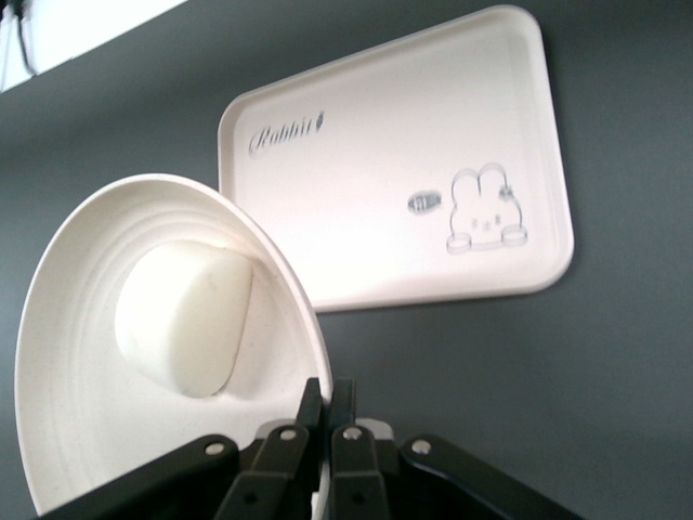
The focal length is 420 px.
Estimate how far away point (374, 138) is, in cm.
35.9
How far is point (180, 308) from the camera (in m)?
0.176
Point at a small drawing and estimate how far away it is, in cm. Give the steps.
Position in the image: (487, 211)
Edges: (478, 171), (488, 249)
Size in the image = √((488 - 478)² + (249 - 171)²) = 79 px
True size ≈ 6.1 cm
Distance = focal length × true size / size in the image = 420 × 6.1 / 79 = 32.4 cm
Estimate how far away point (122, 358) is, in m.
0.213
